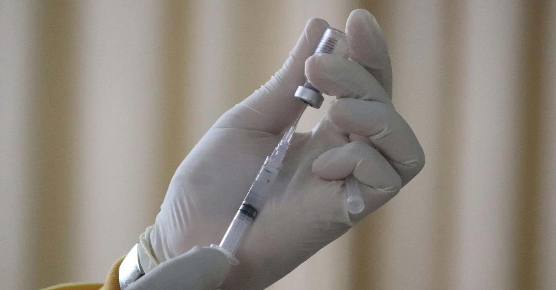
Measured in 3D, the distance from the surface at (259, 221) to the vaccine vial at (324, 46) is eight centimetres.
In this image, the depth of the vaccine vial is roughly twenty-four centimetres.
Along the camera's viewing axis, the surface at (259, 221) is twenty-four centimetres out.
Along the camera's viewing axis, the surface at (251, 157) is twenty-six centimetres out.
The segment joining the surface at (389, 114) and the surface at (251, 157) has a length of seven centimetres.
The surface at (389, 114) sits twenty-three centimetres from the camera.
